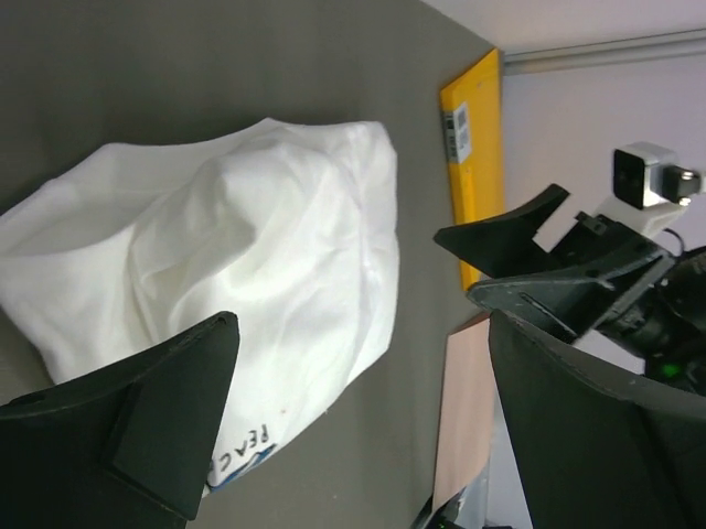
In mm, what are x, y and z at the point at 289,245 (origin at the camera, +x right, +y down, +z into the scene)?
(-39, -11, 242)

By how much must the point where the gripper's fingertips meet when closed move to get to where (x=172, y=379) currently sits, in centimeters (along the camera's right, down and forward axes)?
(-4.4, 0.7, -5.0)

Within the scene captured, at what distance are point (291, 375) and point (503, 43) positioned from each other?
631mm

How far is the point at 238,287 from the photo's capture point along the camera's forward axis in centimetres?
21.7

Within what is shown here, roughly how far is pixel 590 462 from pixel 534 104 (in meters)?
0.799

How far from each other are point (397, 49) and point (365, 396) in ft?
1.212

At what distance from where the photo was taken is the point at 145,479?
0.286ft

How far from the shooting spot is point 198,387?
0.373 feet

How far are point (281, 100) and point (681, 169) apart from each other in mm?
288

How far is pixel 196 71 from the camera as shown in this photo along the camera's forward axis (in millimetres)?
255

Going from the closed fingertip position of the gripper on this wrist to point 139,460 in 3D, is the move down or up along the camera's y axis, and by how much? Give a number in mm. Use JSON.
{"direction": "down", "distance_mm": 20}

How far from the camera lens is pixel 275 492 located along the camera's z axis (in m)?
0.364

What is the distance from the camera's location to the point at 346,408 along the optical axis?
44.3 cm

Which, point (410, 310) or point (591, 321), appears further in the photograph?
point (410, 310)

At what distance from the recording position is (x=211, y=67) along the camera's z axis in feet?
0.865

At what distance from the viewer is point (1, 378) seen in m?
0.192

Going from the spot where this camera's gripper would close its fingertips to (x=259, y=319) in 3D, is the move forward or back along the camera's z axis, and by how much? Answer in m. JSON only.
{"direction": "forward", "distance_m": 0.082}

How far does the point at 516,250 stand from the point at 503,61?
496 millimetres

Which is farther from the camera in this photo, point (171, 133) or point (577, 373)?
point (171, 133)

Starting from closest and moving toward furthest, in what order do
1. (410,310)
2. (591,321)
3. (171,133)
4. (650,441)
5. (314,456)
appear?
1. (650,441)
2. (171,133)
3. (591,321)
4. (314,456)
5. (410,310)

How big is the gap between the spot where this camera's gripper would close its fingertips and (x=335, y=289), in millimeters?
166

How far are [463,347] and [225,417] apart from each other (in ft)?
1.848

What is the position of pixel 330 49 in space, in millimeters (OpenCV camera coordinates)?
(-23, -179, 354)

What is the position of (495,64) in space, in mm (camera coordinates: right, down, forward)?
(219, -321, 683)

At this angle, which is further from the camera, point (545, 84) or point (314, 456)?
point (545, 84)

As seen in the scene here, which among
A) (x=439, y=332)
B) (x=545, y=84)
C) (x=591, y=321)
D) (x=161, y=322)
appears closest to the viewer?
(x=161, y=322)

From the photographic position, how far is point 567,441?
91 mm
